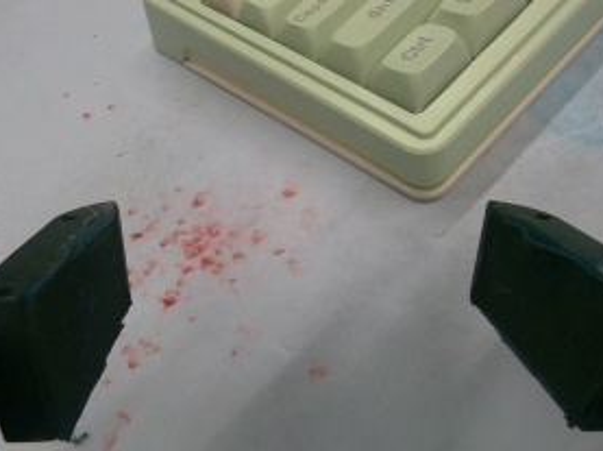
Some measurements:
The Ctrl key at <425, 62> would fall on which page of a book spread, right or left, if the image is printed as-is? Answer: right
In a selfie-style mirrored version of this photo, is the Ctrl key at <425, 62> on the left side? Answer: yes
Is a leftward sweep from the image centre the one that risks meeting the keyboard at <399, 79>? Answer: no
